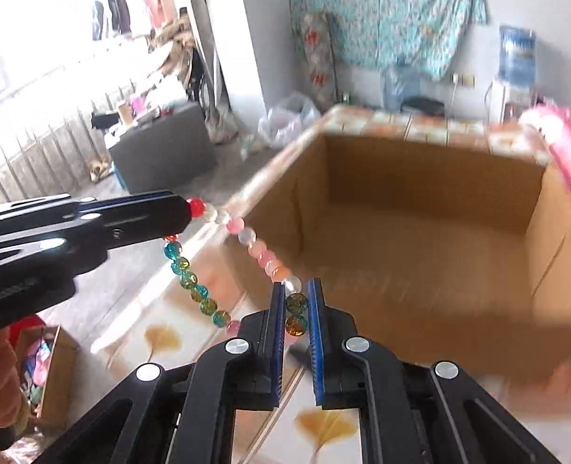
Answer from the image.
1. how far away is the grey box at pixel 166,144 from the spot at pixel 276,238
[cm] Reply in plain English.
Taking depth into account, the spot at pixel 276,238 and the grey box at pixel 166,144 are 135.0 cm apart.
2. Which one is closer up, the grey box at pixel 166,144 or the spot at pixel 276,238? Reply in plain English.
Measured from the camera, the closer of the grey box at pixel 166,144 and the spot at pixel 276,238 is the spot at pixel 276,238.
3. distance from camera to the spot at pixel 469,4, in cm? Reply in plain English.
The range from the camera to the spot at pixel 469,4 is 110.9 cm.
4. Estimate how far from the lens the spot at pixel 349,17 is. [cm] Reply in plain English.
The spot at pixel 349,17 has a depth from the camera of 155.3 cm.
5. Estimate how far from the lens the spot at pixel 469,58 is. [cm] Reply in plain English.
Measured from the camera, the spot at pixel 469,58 is 137.3 cm away.
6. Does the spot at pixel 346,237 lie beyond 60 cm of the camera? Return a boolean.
false
